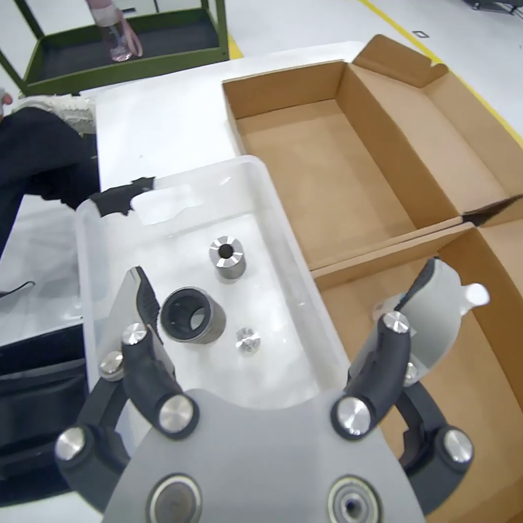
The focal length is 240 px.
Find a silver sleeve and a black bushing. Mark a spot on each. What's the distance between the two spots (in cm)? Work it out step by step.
Silver sleeve: pixel (228, 258), depth ~ 27.7 cm
Black bushing: pixel (193, 315), depth ~ 28.6 cm
Gap in the image plane ~ 8.3 cm
Depth gap = 28.6 - 27.7 = 0.9 cm
Distance = sqrt(gap in the image plane**2 + depth gap**2) = sqrt(8.3**2 + 0.9**2) = 8.3 cm
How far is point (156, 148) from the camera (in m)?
0.39
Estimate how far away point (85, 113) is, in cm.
54.2
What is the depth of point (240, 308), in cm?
29.3
